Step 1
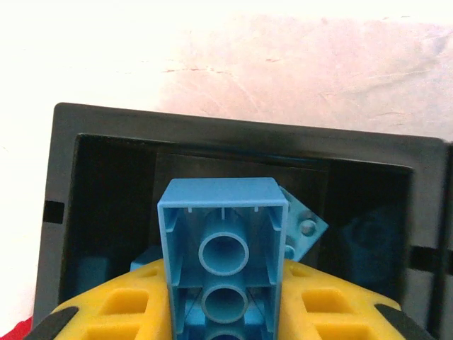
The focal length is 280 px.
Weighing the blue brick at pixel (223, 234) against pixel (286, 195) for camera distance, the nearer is the blue brick at pixel (223, 234).
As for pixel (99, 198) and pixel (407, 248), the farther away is pixel (99, 198).
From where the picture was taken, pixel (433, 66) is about 15.1 cm away.
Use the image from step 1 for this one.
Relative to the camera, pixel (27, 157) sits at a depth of 17.2 cm.
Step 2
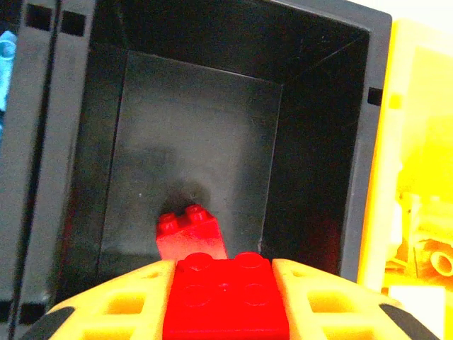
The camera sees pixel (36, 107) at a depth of 8.3 cm.
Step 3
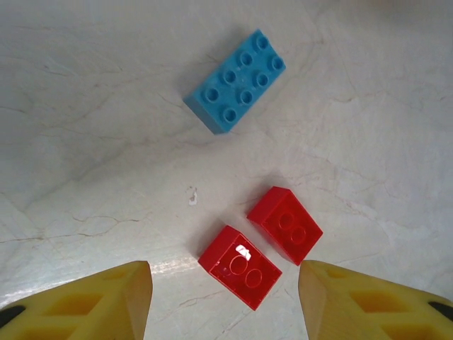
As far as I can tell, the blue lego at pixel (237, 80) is 17.0 cm from the camera.
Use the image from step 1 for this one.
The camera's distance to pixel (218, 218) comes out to 7.5 cm.
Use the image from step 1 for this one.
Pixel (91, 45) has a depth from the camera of 16.8 cm.
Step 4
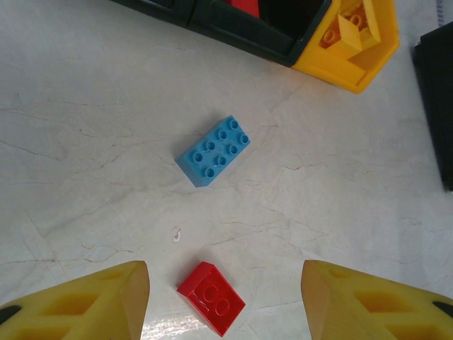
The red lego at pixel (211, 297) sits 21.7 cm from the camera.
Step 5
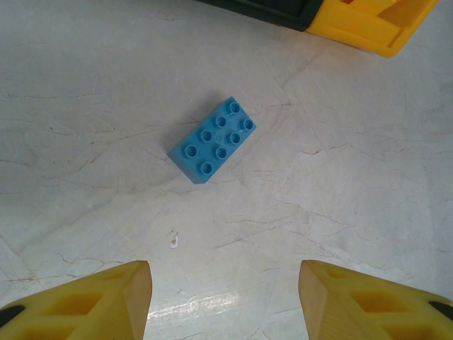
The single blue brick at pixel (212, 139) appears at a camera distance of 20.0 cm.
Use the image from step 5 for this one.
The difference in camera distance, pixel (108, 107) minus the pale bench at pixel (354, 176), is -10.4 cm.
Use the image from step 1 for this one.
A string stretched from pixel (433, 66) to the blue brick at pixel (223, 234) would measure 15.8 cm.
